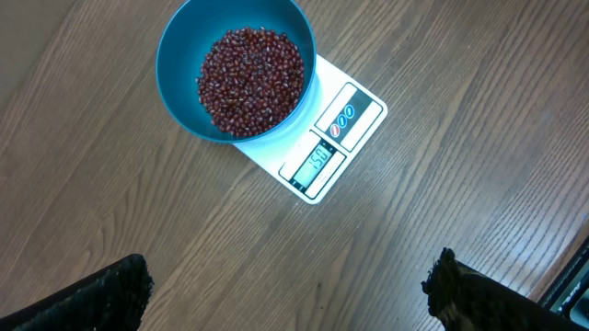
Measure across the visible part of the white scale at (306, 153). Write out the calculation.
Real size ≈ 15.2 cm
Opposite edges: (274, 176), (353, 79)
Size in pixels = √((353 − 274)² + (176 − 79)²) = 125 px
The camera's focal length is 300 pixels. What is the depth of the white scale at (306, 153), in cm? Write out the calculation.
Depth = focal length × real size / size in pixels = 300 × 15.2 / 125 = 36.5 cm
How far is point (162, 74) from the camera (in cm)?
31.0
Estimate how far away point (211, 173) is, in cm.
40.1
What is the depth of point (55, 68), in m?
0.449
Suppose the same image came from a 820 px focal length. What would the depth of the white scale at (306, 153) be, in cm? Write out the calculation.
Depth = focal length × real size / size in pixels = 820 × 15.2 / 125 = 99.7 cm
